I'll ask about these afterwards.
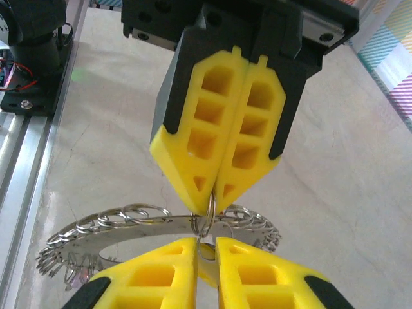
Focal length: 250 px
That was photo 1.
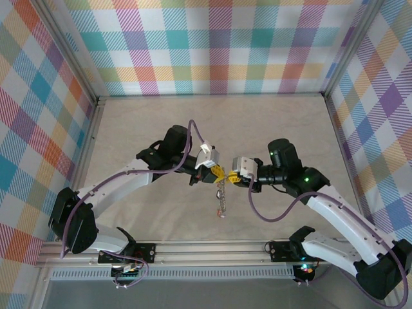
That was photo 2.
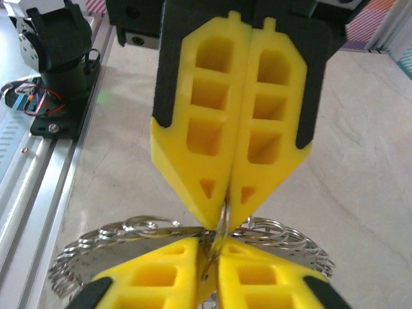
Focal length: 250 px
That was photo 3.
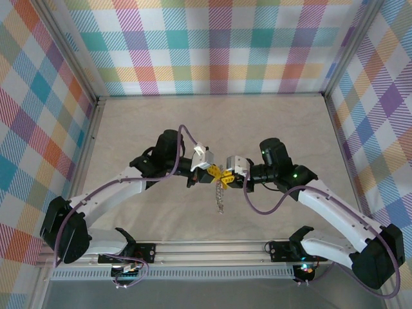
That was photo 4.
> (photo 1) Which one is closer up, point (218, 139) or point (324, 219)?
It looks like point (218, 139) is nearer.
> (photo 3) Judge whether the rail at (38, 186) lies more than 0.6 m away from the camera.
no
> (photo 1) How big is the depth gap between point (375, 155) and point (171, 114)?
Roughly 0.399 m.
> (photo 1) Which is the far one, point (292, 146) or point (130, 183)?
Point (292, 146).
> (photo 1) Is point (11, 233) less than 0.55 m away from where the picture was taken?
yes
